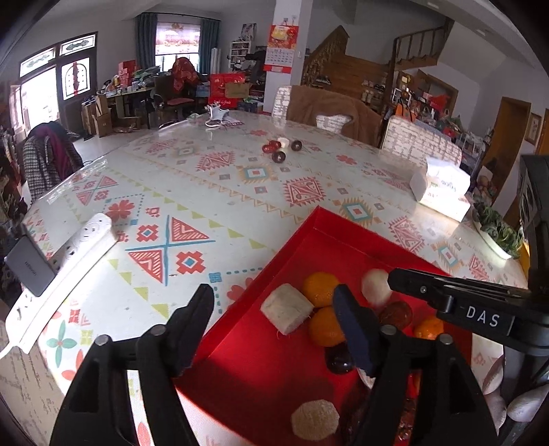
Looking at this photo, what's the depth of the point at column 180, row 302? Reply in plain English. The camera's distance to the point at column 180, row 302 comes out to 0.176 meters.
quick check: the tabletop at column 240, row 192 or the point at column 289, row 393 closer to cam? Reply in plain English. Looking at the tabletop at column 240, row 192 and the point at column 289, row 393, what sits nearer the lens is the point at column 289, row 393.
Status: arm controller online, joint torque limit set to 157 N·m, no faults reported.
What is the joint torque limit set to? The joint torque limit is set to 157 N·m.
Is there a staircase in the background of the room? Yes, there is a staircase in the background.
What depth would a depth sensor at the camera report for the point at column 421, row 162? Reply in plain English. The camera is separated from the point at column 421, row 162 by 0.728 meters.
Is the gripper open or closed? The gripper is open.
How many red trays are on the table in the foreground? There is one red tray.
